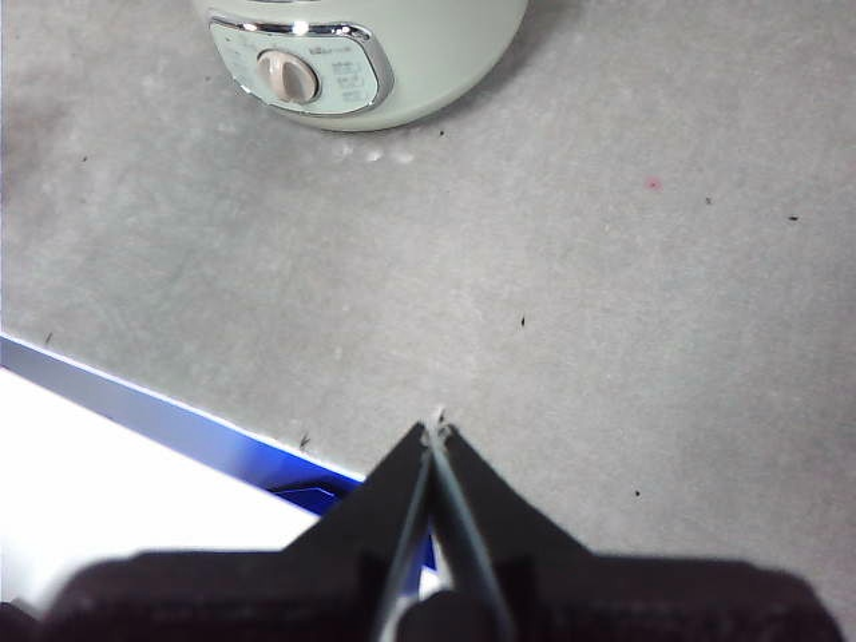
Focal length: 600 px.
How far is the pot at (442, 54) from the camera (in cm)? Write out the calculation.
Real size: about 18.6 cm
Edges: (225, 66), (494, 66)
Size in the image = 494 - 225 = 269 px
Depth = focal length * real size / size in the image = 600 * 18.6 / 269 = 41.5 cm
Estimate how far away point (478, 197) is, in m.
0.429
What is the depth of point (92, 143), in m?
0.495
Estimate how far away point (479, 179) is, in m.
0.433
